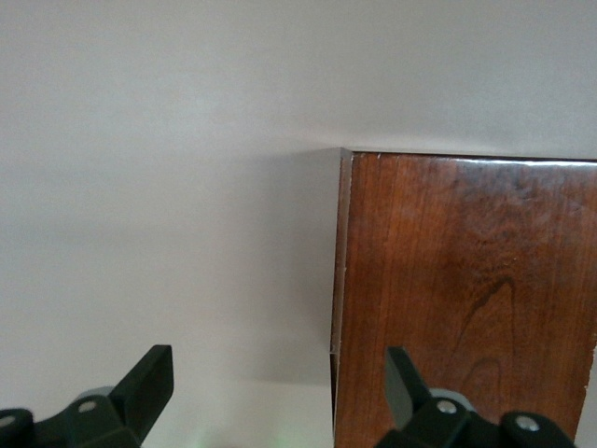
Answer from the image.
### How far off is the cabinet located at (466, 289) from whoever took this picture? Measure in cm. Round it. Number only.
35

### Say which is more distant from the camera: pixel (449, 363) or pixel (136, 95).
pixel (136, 95)

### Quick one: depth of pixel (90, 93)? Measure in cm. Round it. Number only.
54

